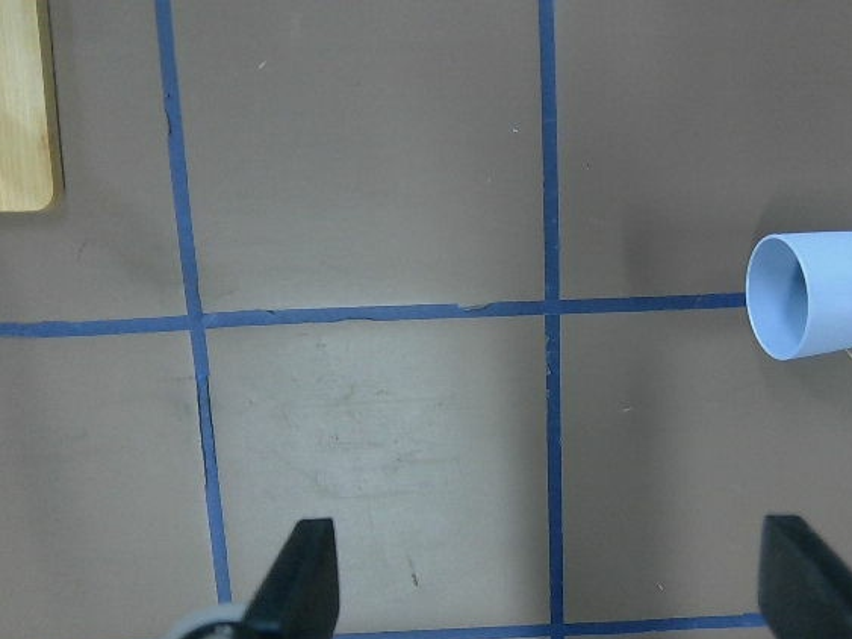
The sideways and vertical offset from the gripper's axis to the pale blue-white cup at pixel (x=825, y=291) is 17.1 cm to the right and 2.7 cm up.
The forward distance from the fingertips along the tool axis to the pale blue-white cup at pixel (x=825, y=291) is 26.0 cm.
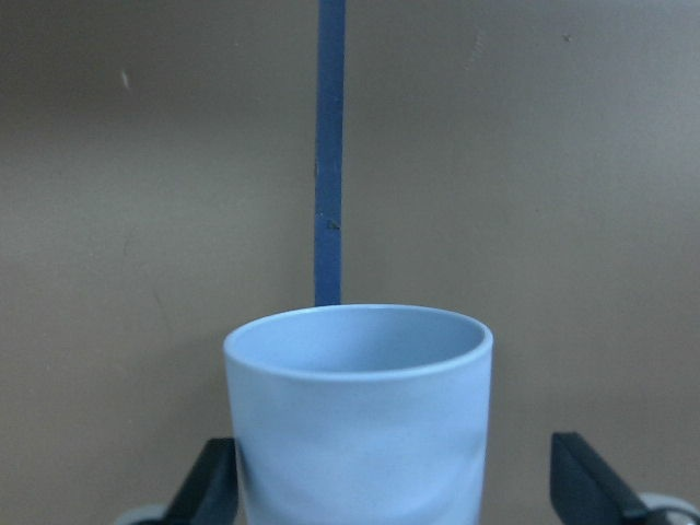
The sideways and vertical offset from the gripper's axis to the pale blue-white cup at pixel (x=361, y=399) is 0.9 cm to the left and 2.7 cm up.
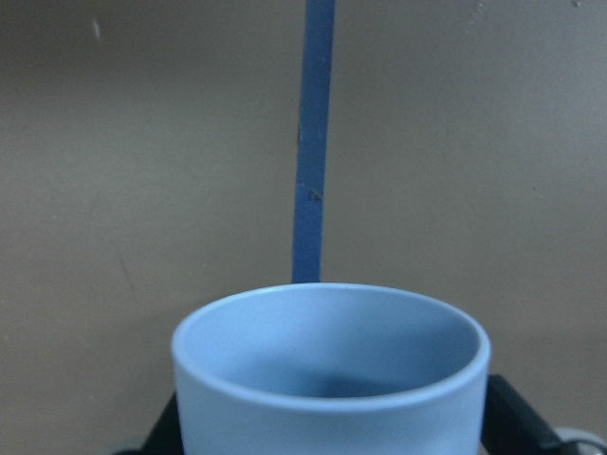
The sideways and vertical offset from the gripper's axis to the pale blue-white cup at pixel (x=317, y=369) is 0.8 cm to the left and 1.3 cm up.
